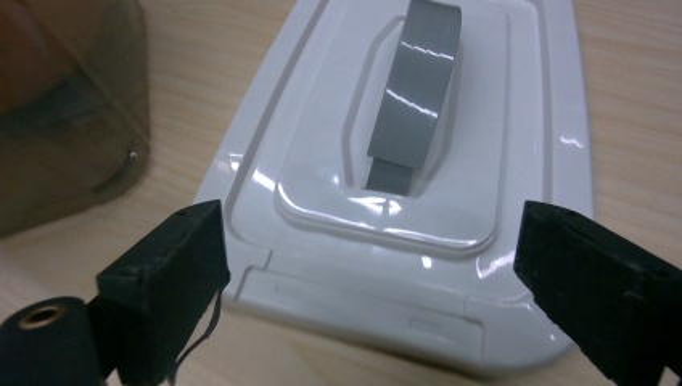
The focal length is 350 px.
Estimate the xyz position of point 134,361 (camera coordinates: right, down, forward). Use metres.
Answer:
(-0.037, 0.030, 0.062)

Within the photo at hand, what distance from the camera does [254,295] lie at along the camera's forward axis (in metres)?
0.141

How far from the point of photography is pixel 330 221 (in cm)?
16.2

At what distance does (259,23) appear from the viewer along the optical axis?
0.795 feet

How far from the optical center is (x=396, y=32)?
0.732 feet

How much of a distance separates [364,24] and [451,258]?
164 mm

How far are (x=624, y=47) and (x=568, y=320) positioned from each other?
0.199 meters

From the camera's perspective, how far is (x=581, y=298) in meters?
0.072

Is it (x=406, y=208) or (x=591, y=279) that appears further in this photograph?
(x=406, y=208)

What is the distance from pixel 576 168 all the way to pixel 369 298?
0.381 feet

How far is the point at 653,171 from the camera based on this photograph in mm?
159

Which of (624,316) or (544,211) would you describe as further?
(544,211)

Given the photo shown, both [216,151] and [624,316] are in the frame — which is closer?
[624,316]

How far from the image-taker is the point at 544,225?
0.267 feet

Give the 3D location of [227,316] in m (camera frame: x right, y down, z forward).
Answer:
(-0.047, 0.052, 0.146)

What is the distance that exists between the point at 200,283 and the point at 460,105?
16.2 centimetres

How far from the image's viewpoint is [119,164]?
0.618 feet

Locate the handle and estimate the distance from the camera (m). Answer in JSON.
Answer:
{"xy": [414, 89], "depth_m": 0.148}
